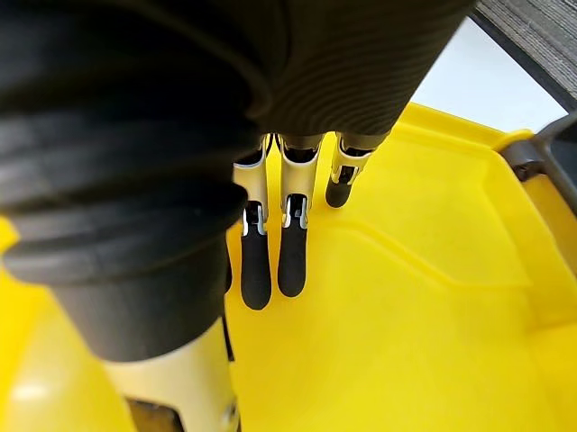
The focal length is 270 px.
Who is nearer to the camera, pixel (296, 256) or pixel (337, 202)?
pixel (296, 256)
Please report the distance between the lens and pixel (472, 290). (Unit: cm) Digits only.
19
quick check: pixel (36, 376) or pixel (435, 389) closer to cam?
pixel (36, 376)
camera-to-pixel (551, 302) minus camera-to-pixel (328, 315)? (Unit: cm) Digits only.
3
